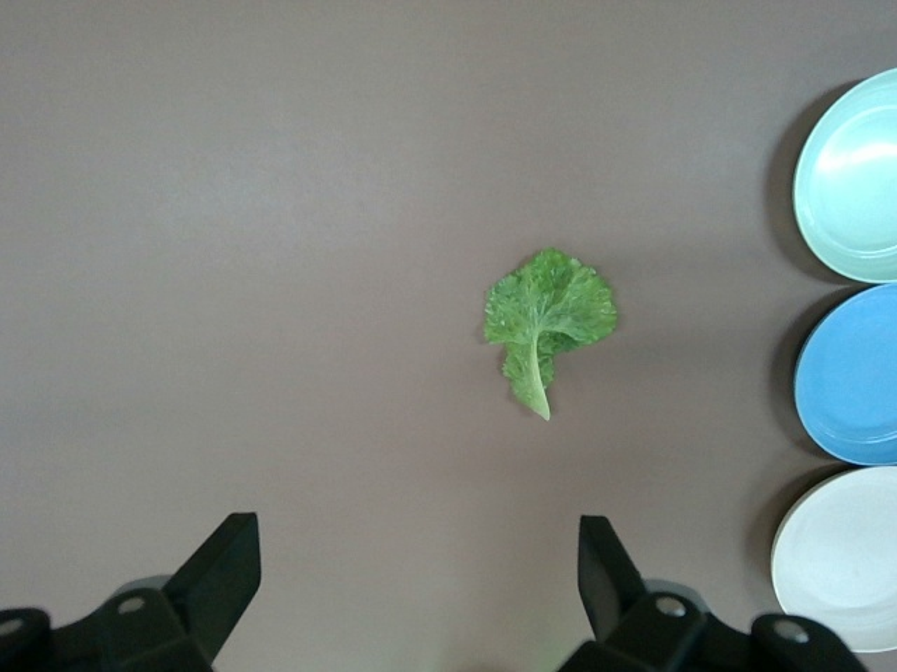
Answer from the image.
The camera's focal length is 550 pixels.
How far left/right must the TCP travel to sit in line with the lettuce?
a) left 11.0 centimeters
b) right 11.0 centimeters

b

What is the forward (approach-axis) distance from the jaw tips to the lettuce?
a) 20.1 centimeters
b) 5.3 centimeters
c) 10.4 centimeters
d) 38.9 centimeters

d

